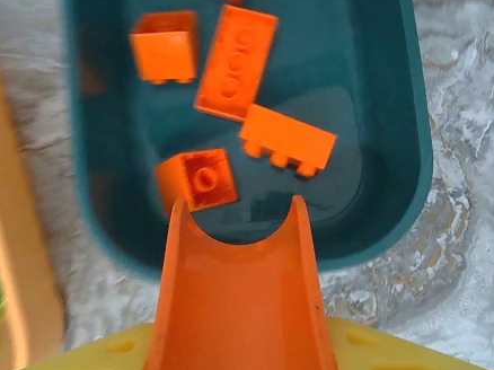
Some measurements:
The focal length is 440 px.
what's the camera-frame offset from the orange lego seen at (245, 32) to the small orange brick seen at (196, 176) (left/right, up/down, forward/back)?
left: 2.7 cm / down: 8.4 cm / back: 1.3 cm
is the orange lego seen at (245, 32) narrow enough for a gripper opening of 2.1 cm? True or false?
false
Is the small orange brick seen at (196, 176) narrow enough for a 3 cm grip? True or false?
false
